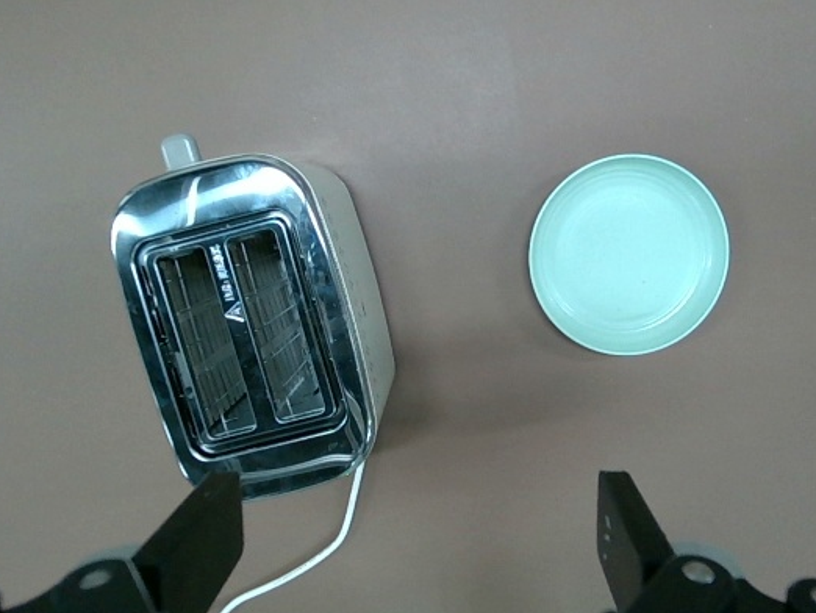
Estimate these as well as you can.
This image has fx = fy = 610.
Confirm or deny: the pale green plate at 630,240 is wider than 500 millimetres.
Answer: No.
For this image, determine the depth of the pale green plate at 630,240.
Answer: 60.8 centimetres or so.
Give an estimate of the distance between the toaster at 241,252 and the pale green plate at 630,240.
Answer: About 37.1 centimetres, straight-line.
